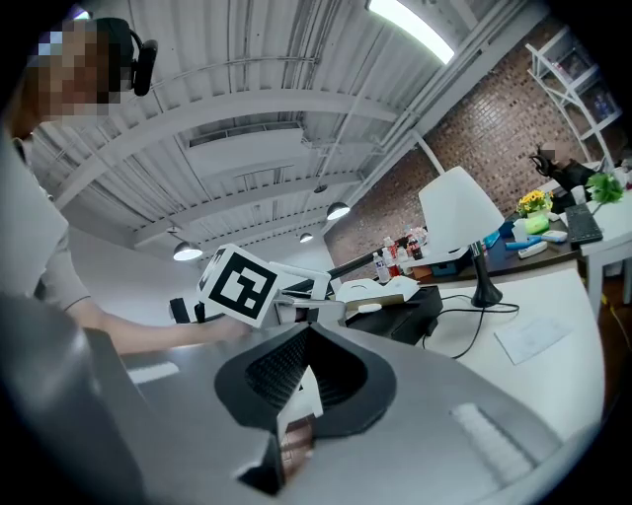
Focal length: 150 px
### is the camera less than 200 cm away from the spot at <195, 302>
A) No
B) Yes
A

